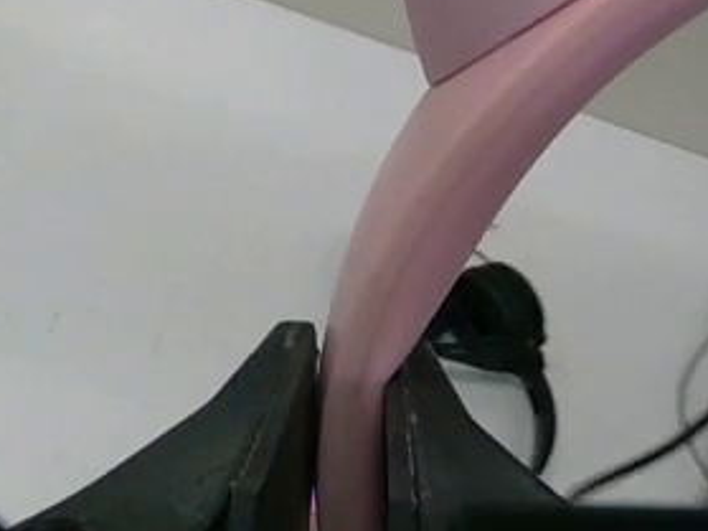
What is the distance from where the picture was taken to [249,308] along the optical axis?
65.9 centimetres

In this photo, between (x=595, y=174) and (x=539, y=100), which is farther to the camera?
(x=595, y=174)

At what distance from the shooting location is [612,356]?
0.717 m

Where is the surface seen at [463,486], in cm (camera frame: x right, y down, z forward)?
(1.0, 2.0, 8.9)

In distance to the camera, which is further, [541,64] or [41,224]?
[41,224]

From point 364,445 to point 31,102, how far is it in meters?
0.621

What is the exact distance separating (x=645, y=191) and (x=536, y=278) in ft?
0.472

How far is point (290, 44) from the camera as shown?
2.565 ft

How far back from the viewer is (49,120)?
0.689 meters

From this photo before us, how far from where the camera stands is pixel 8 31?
2.354ft

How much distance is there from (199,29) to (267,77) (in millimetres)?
65

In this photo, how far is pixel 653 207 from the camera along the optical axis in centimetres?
80.0

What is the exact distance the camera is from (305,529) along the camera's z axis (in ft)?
0.440

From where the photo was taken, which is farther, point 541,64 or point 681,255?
point 681,255

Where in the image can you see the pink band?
(595, 54)

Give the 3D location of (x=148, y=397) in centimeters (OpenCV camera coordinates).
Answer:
(-12.4, 8.0, 61.2)

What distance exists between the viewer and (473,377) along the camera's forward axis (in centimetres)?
67.7

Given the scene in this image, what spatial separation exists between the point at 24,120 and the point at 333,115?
0.223 m
